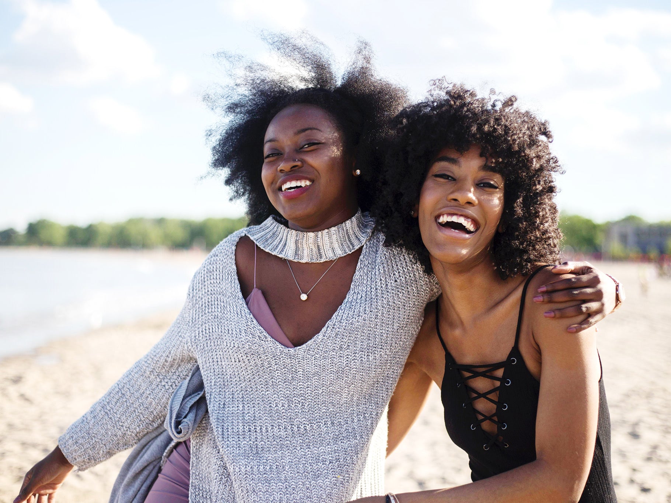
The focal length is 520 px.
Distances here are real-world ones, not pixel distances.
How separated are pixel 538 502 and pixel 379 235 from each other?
134 cm

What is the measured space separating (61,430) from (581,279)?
6.67 meters

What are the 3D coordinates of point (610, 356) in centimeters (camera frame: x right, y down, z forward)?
(527, 200, 992)

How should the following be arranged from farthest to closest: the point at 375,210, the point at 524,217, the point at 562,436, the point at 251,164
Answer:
the point at 251,164 → the point at 375,210 → the point at 524,217 → the point at 562,436

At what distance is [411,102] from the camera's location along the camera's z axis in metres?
3.04

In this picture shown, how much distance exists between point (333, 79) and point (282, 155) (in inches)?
28.5

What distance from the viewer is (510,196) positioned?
7.22 feet

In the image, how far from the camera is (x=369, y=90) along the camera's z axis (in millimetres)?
3035

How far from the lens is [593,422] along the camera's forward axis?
1852mm

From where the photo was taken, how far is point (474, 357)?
2238mm

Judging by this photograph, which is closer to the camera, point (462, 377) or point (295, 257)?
point (462, 377)

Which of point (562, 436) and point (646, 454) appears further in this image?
point (646, 454)

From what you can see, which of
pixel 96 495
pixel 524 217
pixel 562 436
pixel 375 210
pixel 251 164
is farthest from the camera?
pixel 96 495

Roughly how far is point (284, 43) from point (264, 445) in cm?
230

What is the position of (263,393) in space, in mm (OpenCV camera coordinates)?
(-326, 648, 2399)

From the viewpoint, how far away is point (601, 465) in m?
2.05

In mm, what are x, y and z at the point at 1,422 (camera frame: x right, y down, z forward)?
(-4289, 2200, 6844)

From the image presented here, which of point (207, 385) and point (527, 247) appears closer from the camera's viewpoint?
point (527, 247)

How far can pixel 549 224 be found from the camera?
224cm

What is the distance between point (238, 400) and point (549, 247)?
1565 mm

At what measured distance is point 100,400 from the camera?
292cm

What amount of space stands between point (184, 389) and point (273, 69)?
190 centimetres

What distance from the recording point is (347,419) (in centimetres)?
234
